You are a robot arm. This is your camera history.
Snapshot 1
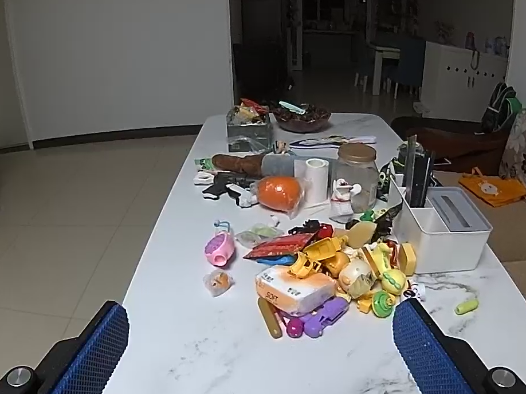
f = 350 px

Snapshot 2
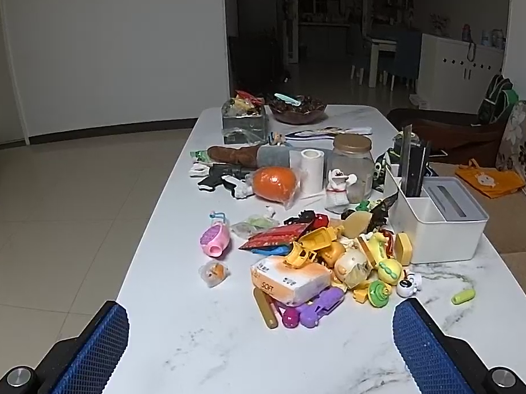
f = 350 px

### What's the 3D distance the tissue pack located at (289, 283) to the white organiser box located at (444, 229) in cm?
Somewhere around 31.5 cm.

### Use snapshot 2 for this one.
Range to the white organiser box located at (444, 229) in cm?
60.8 cm or so.

